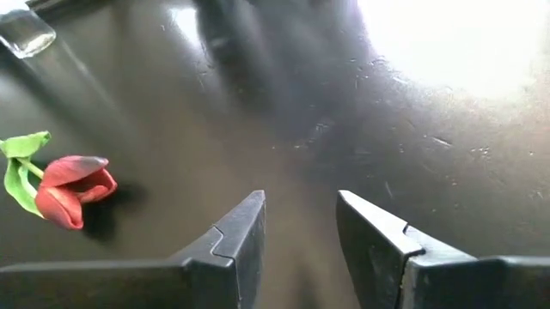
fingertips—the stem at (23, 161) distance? 24.2 cm.
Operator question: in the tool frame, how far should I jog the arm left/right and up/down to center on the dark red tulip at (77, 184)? 14.6 cm left and 2.7 cm down.
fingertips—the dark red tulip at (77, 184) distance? 16.4 cm.
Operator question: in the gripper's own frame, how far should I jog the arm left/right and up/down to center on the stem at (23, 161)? 21.6 cm left and 2.6 cm down.
